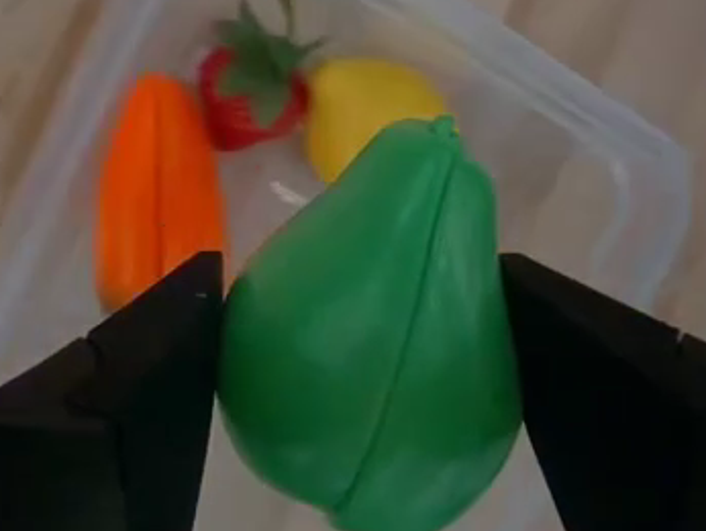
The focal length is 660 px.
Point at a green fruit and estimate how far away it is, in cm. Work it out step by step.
Position in the image: (366, 370)
Edge pixels: (224, 352), (505, 316)
Size in the image = sqrt((505 - 224)^2 + (352 - 316)^2) = 283 px
Actual size: about 4.0 cm
Depth = focal length * actual size / size in the image = 660 * 4.0 / 283 = 9.3 cm
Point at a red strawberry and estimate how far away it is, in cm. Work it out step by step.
Position in the image: (251, 86)
Edge pixels: (198, 85), (305, 57)
Size in the image = sqrt((305 - 198)^2 + (85 - 57)^2) = 111 px
Actual size: about 3.1 cm
Depth = focal length * actual size / size in the image = 660 * 3.1 / 111 = 18.4 cm
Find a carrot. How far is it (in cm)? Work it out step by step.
Position in the image: (162, 221)
Edge pixels: (101, 191), (219, 191)
Size in the image = 219 - 101 = 118 px
Actual size: about 3.2 cm
Depth = focal length * actual size / size in the image = 660 * 3.2 / 118 = 17.9 cm
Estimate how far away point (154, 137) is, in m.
0.176
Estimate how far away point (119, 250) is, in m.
0.176
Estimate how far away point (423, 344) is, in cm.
8.8
